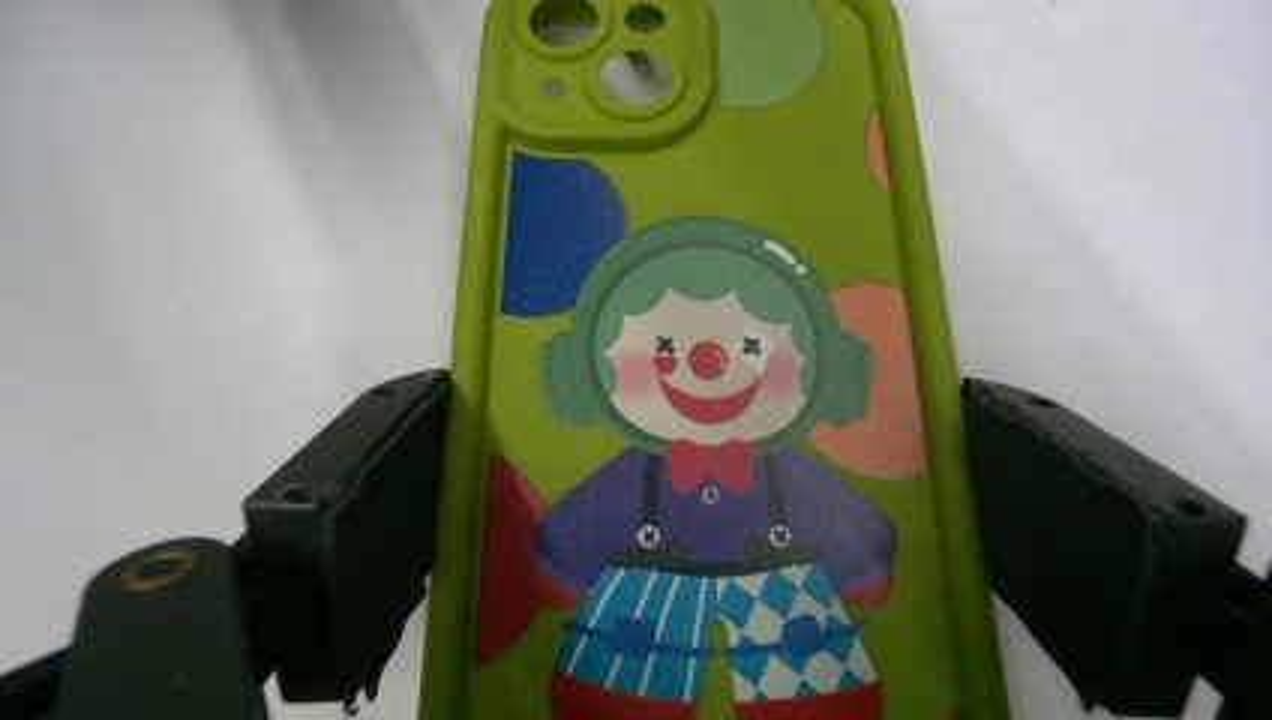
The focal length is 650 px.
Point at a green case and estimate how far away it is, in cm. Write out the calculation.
Location: (709, 562)
Edges: (454, 360), (952, 360)
Size in pixels = 952 - 454 = 498 px
Actual size: about 6.4 cm
Distance = focal length * actual size / size in pixels = 650 * 6.4 / 498 = 8.4 cm
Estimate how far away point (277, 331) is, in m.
0.109
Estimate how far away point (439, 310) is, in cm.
11.0
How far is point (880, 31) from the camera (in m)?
0.100
